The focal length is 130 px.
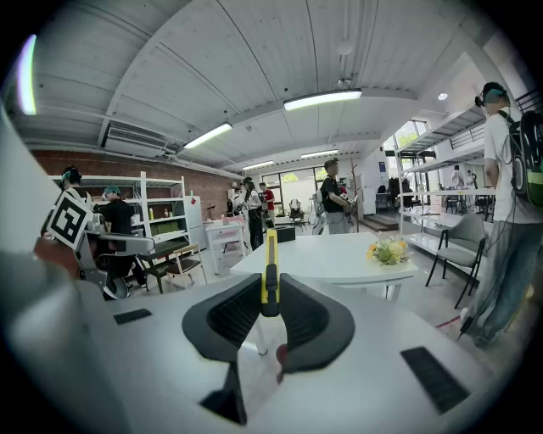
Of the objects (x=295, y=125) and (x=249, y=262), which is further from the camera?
(x=295, y=125)

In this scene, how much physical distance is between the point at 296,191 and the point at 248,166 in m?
2.07

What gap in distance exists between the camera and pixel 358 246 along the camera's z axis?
0.66m

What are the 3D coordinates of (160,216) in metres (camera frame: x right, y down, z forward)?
(-2.903, 0.046, 2.705)

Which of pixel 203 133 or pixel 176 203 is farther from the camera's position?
pixel 176 203

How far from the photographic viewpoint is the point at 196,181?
155.59 inches

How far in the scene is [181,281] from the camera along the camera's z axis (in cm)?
172.1

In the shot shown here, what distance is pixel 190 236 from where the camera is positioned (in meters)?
2.96

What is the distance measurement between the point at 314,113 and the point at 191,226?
13.096ft

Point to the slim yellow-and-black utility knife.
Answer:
(271,275)

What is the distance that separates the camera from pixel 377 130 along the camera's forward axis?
273.1cm

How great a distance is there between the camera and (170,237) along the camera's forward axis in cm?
245.2

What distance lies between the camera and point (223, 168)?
4.79 meters

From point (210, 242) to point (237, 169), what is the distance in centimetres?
390.5

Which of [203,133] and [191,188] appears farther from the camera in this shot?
[191,188]

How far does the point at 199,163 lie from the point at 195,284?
422.5 cm

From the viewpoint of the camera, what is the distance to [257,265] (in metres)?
0.61

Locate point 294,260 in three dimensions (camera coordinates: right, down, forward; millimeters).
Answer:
(111, 234, 630)
